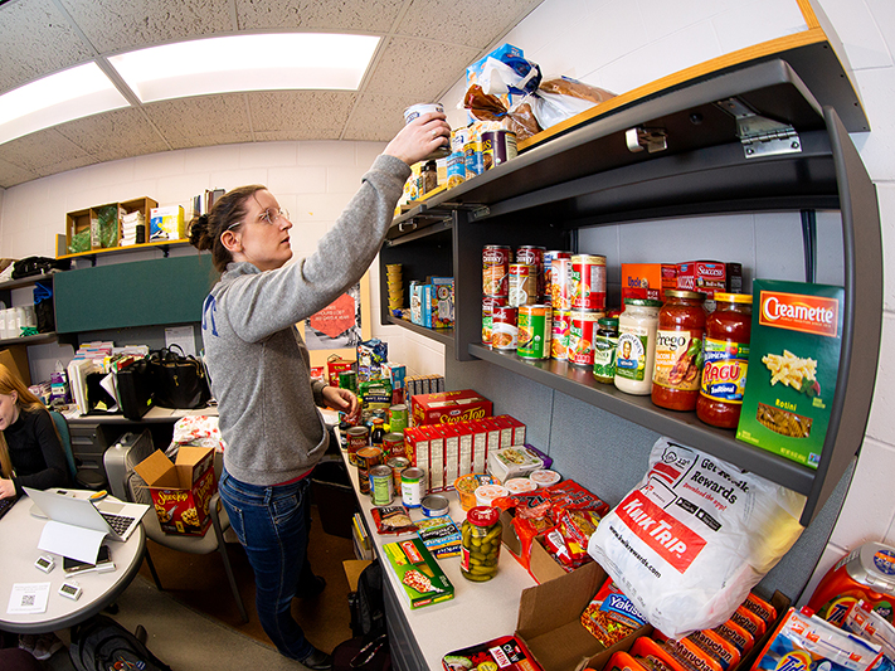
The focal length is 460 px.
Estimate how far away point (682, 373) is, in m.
0.789
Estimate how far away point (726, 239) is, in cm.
101.2
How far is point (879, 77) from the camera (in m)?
0.801
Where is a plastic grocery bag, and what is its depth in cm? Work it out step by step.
Location: (694, 536)
Edge pixels: (611, 577), (794, 491)
Span in pixels = sqrt((794 - 611)^2 + (577 - 491)^2) = 202 px
Real span ≈ 36.0 cm
Distance = focal length * real span / span in pixels = 460 * 36.0 / 202 = 82.0 cm
